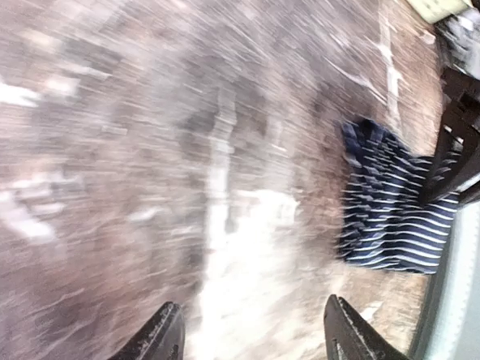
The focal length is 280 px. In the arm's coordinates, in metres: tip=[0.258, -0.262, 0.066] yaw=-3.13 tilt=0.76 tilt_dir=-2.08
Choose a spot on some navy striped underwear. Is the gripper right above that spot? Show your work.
Navy striped underwear: pixel (395, 233)
Spot straight below the gripper: (213, 287)
Gap right in the image ≈ 0.125 m
Gap up in the image ≈ 0.024 m
Image right, in the arm's axes = (cos(yaw), sin(yaw)) = (cos(-3.13), sin(-3.13)) = (-1.000, -0.012)
Image up, in the arm's axes = (-sin(yaw), cos(yaw)) = (0.012, -1.000)
Move = gap right * image right + gap up * image up = 0.125 * (-1.000, -0.012) + 0.024 * (0.012, -1.000) = (-0.125, -0.026) m
Target = tip + move = (0.258, -0.262) + (-0.125, -0.026) = (0.133, -0.288) m
Length of the move = sqrt((-0.125)^2 + (-0.026)^2) = 0.128 m
Lined up (within 0.02 m)? 0.128 >= 0.02, so no
